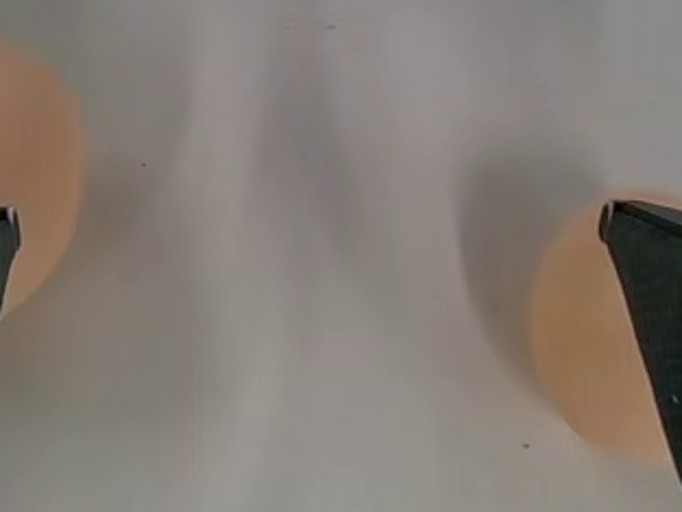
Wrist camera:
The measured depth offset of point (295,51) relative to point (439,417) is 2.9 centimetres.
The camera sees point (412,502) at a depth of 16.3 centimetres.
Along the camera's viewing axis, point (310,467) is 16.1 centimetres out.
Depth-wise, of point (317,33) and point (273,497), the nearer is point (273,497).
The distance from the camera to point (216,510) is 15.4 centimetres.
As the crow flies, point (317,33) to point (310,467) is 10.0 centimetres.
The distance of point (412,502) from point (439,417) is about 1.7 centimetres.
